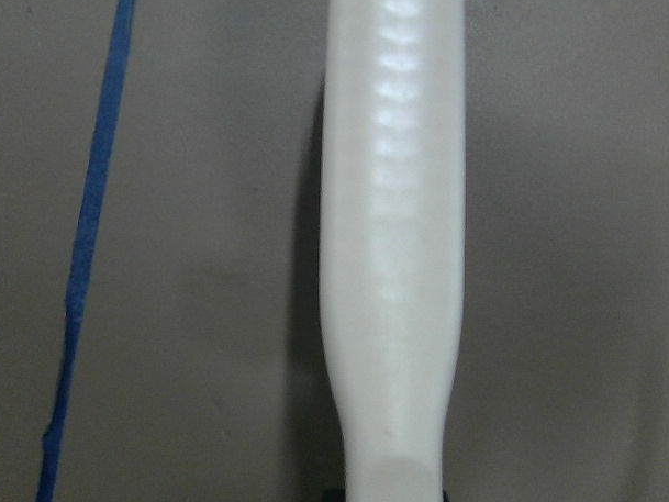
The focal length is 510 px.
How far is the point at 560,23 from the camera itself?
22.9cm

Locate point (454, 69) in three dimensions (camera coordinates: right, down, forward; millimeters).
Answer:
(34, -52, 144)

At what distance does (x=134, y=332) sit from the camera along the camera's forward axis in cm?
23.8

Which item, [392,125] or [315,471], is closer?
[392,125]

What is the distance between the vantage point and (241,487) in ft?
0.776

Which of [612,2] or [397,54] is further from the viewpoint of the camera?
[612,2]

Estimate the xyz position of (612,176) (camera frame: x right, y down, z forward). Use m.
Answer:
(0.126, -0.034, 0.229)

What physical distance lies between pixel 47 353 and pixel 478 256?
205 millimetres

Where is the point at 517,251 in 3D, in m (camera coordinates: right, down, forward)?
(0.084, 0.000, 0.231)

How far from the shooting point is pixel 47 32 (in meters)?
0.238

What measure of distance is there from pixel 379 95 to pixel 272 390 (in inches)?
5.94

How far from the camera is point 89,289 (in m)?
0.239

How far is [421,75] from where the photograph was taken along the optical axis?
139 mm

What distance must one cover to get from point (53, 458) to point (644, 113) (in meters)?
0.316

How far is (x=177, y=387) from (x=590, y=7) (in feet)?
0.846

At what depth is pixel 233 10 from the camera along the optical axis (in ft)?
0.772

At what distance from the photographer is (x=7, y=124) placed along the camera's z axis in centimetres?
23.9

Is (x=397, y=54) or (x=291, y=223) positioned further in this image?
(x=291, y=223)

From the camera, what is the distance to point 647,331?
0.230 m

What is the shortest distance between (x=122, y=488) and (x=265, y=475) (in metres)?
0.067

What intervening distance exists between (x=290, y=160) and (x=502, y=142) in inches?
3.83
